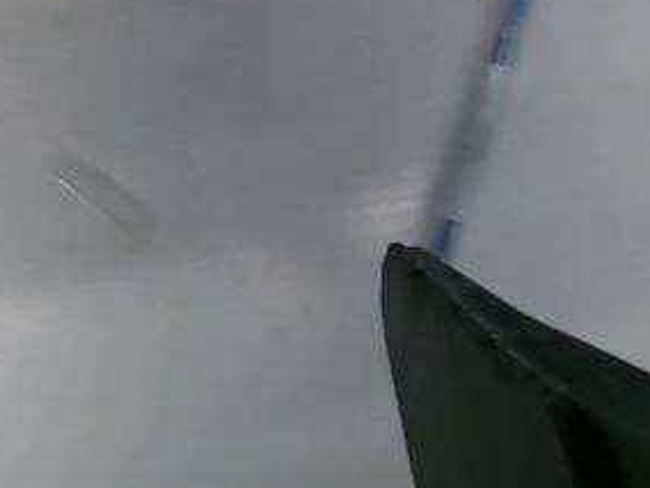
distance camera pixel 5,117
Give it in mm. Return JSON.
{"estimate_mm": 232}
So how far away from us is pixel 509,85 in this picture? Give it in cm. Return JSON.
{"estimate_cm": 27.9}
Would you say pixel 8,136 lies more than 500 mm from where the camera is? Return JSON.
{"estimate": false}
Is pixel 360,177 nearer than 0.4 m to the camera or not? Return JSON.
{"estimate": true}
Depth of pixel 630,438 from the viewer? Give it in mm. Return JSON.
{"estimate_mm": 74}
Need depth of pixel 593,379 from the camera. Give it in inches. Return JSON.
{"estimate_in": 3.7}
